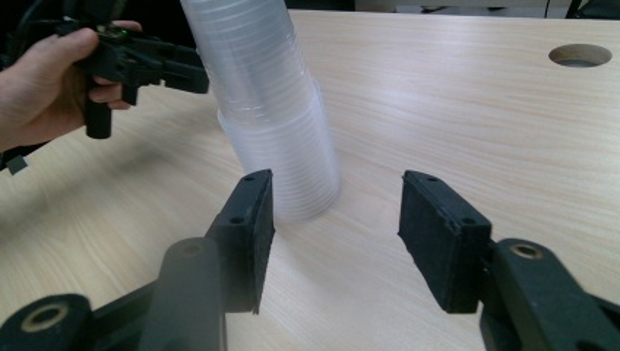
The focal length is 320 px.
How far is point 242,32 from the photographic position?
0.527 ft

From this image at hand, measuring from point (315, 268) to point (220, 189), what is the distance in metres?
0.131

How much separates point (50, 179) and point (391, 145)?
40.9 centimetres

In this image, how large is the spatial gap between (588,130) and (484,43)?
0.176m

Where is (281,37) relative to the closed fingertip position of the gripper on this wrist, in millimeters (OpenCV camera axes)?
(-24, -80, 57)

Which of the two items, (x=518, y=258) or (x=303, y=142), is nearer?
(x=518, y=258)

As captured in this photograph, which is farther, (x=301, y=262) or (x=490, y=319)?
(x=301, y=262)

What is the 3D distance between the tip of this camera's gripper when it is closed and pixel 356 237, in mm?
125

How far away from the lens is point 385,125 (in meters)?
0.310

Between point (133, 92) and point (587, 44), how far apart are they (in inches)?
18.04

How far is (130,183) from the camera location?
1.126 ft

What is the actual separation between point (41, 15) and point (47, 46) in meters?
0.036

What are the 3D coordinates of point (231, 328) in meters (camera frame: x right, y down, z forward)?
(-0.050, 0.098, 0.203)

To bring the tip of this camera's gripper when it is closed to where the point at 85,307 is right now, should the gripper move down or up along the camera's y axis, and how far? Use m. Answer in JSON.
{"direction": "down", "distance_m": 0.017}

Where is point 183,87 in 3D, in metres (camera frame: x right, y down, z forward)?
(-0.117, -0.082, 0.295)

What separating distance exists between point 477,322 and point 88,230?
1.095 ft

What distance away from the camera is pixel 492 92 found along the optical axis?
0.308m

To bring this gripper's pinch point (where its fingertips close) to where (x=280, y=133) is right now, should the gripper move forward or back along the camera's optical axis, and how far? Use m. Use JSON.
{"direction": "forward", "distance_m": 0.082}

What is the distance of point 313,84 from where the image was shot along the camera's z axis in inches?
7.98

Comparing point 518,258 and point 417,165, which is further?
point 417,165

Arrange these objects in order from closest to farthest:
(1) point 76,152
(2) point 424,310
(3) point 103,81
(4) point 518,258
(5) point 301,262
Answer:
(4) point 518,258 → (2) point 424,310 → (5) point 301,262 → (3) point 103,81 → (1) point 76,152

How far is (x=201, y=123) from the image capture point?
0.398 m

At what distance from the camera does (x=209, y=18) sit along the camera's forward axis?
0.157 meters

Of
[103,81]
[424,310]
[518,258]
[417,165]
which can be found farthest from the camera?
[103,81]

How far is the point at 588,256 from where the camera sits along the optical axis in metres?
0.184

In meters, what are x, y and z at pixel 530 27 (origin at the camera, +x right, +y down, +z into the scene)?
(0.264, -0.177, 0.378)

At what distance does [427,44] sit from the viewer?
1.325ft
